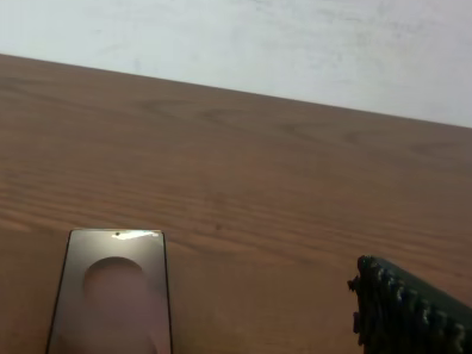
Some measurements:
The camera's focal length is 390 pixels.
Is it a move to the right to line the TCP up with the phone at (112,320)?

No.

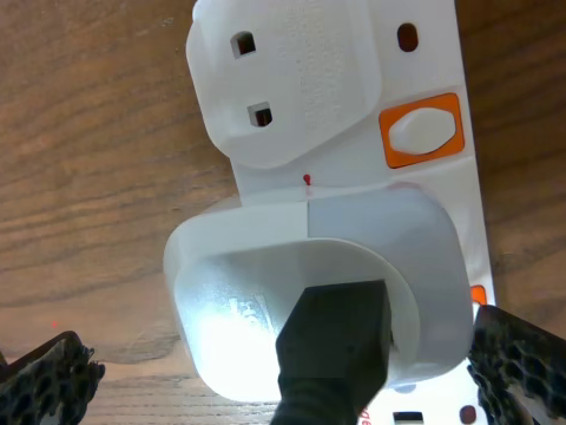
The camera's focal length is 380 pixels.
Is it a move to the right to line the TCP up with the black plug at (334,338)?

Yes.

